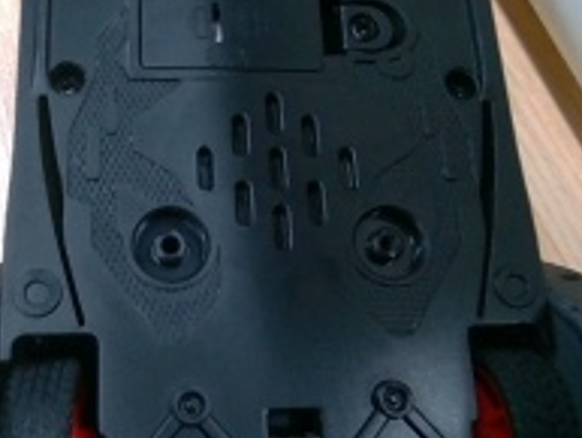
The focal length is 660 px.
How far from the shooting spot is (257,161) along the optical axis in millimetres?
82

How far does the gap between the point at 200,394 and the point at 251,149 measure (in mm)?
30

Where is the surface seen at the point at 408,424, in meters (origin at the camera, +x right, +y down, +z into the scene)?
(0.013, 0.024, 0.076)

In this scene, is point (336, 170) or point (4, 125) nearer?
point (336, 170)

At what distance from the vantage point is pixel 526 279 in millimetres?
84

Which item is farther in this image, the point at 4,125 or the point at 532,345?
the point at 4,125

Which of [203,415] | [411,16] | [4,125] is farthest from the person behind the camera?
[4,125]

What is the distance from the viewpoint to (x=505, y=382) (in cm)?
8.0

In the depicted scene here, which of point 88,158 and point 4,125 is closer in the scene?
point 88,158

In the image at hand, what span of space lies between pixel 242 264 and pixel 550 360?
0.130 ft

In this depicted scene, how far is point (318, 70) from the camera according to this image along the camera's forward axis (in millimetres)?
87

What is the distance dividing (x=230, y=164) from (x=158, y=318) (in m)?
0.02

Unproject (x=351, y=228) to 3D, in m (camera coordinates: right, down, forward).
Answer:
(0.007, 0.001, 0.082)

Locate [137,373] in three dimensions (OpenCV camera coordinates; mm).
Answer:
(-18, 18, 72)

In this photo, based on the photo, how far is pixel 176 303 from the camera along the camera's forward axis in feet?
0.25

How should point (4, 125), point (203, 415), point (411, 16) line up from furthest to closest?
point (4, 125)
point (411, 16)
point (203, 415)

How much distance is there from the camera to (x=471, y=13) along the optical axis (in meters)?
0.09

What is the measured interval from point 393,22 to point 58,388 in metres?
0.06

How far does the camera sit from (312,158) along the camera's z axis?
0.274ft

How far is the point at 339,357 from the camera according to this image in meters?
0.08

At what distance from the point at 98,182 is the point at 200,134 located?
0.01 metres

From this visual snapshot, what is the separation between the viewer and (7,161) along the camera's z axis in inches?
4.63
